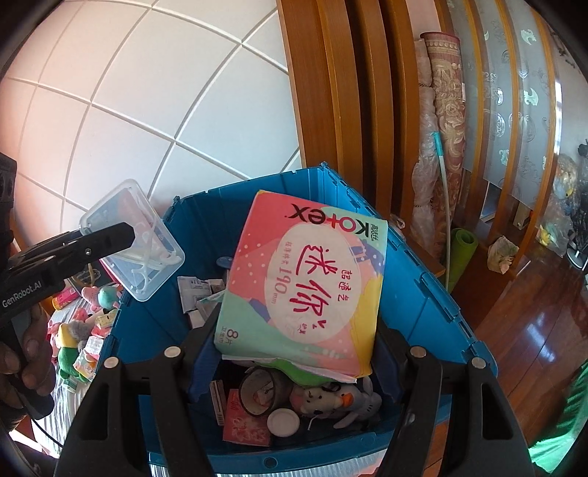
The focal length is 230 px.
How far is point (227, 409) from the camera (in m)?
0.339
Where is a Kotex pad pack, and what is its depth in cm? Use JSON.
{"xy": [305, 279], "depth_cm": 9.7}
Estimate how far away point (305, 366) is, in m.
0.087
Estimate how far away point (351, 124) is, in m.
0.659
